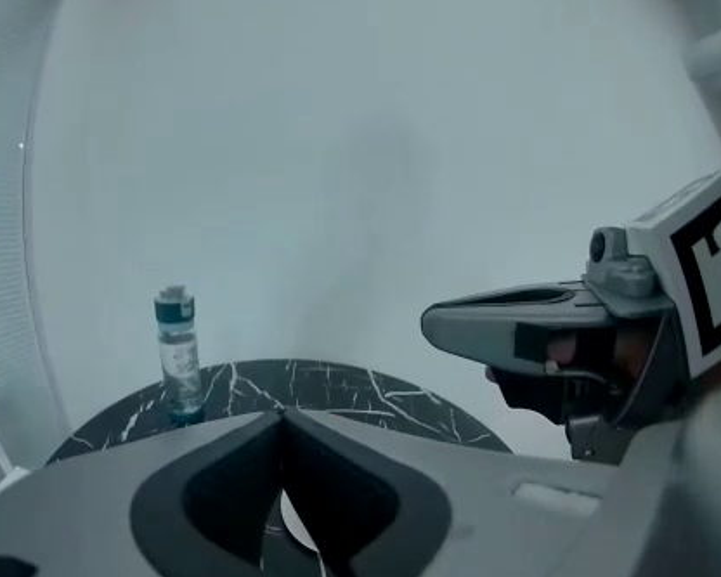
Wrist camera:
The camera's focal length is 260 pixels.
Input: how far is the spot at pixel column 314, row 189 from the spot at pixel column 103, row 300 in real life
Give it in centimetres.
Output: Estimated: 91.0 centimetres.
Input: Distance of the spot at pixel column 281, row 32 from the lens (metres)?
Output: It's roughly 0.594 metres from the lens.
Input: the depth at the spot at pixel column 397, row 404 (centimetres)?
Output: Around 58.1 centimetres.
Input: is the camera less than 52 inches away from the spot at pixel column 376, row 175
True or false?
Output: true
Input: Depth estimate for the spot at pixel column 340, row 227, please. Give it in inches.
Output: Somewhere near 28.7 inches.
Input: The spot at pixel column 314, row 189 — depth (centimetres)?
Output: Its depth is about 70.4 centimetres.
